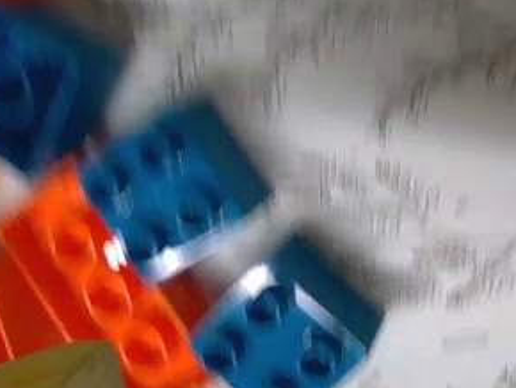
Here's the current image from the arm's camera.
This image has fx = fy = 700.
Operator: Is the blue brick near (175, 180) narrow enough to fit in the gripper, which opens to 49 millimetres? Return JSON.
Robot: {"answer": true}
Operator: Looking at this image, is the blue brick near (175, 180) placed to the right or the left of the blue lego near (289, 328)? Return JSON.
Robot: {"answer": "left"}
Operator: The blue lego near (289, 328) is the goal: which vertical direction on screen gets the blue brick near (175, 180) there? Return JSON.
Robot: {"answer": "down"}
